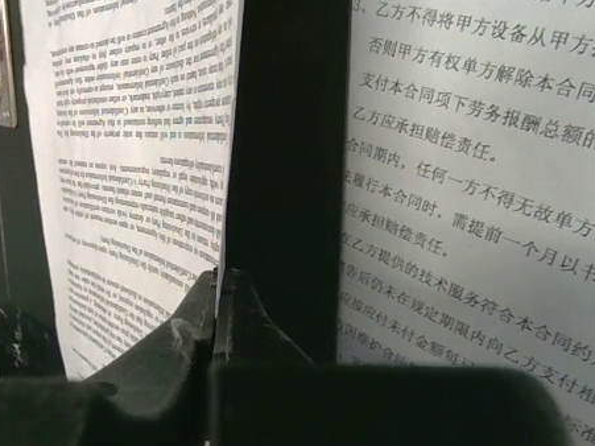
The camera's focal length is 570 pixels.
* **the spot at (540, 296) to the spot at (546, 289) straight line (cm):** 0.2
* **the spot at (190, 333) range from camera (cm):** 9.6
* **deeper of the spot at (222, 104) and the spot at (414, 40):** spot at (222, 104)
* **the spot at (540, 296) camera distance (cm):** 13.1
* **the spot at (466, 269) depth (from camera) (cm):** 14.1
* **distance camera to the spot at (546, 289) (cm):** 13.0
